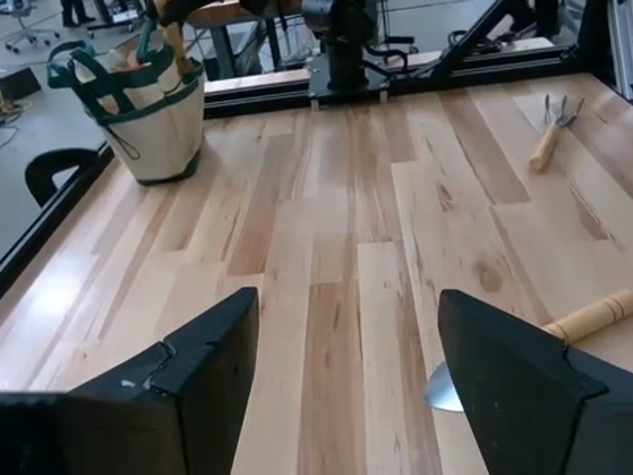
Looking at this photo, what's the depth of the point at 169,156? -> 52.4cm, roughly.
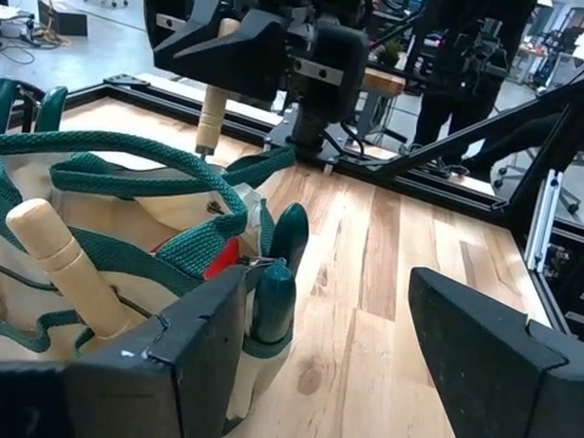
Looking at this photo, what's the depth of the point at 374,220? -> 56.2cm, roughly.
